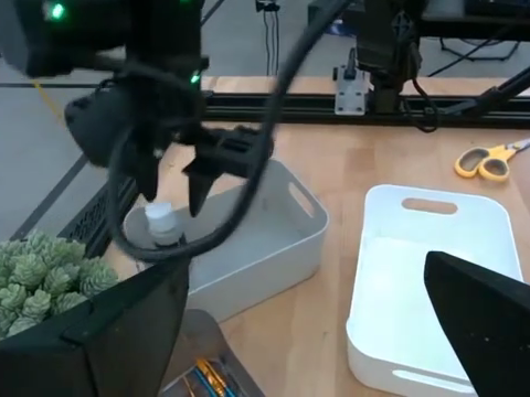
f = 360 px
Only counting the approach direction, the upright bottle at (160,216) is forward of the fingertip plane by 236 mm.
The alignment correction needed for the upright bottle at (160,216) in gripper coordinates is 122 mm to the left and 81 mm down.
